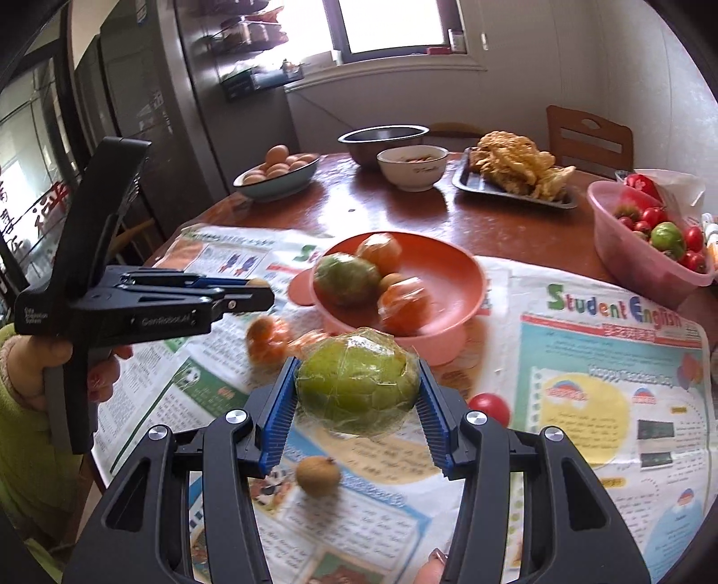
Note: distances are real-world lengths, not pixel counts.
The Euclidean distance from point (x=125, y=333) to point (x=376, y=441) measures 15.4 centimeters.
Measured in 3D, the distance from point (x=448, y=447) to point (x=143, y=372) is 30.3 centimeters.
For point (x=125, y=333) versus point (x=376, y=441), the deeper object is point (x=376, y=441).
Point (x=255, y=321) is at a depth of 20.7 centimeters.
Seen from the camera, point (x=560, y=142) lies at a depth of 67.9 centimeters.
